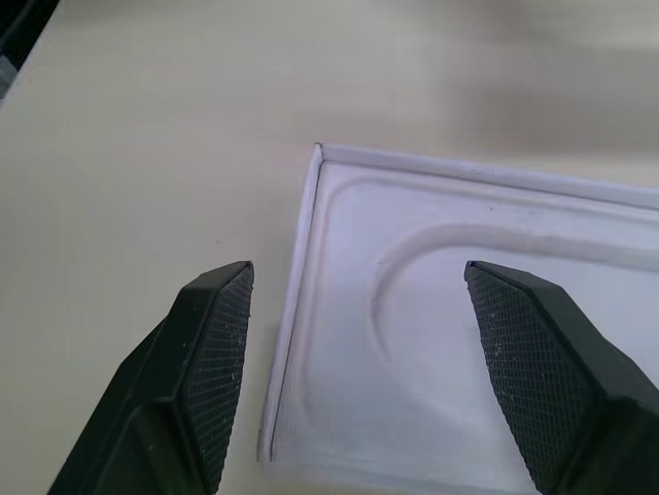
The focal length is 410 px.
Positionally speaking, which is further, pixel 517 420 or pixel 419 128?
pixel 419 128

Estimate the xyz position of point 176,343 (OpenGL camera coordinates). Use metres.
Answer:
(-0.023, -0.015, -0.064)

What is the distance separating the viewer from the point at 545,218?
0.13 m

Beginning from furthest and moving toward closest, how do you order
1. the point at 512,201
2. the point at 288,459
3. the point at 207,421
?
the point at 512,201
the point at 288,459
the point at 207,421

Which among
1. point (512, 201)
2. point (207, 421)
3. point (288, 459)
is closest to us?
point (207, 421)

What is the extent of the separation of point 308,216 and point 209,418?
7.0 cm

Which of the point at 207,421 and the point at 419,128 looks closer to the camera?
the point at 207,421

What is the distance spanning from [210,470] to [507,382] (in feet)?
0.19

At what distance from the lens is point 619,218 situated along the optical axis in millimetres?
132

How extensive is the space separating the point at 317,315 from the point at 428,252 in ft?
0.13

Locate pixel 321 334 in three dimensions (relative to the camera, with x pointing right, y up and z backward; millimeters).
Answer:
(-1, -23, -107)

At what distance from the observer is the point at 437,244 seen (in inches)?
4.86

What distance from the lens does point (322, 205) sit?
0.412 ft

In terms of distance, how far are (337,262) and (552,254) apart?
0.07 metres

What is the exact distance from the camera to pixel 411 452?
94mm

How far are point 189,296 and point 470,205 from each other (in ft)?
0.30

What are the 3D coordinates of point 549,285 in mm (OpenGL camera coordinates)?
(43, -7, -77)

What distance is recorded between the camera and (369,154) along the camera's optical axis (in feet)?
0.42

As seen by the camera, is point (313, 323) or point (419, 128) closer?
point (313, 323)

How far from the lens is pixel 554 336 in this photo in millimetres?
66

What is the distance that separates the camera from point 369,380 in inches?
3.99

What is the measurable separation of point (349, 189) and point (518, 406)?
0.250 feet

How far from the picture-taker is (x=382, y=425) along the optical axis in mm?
96
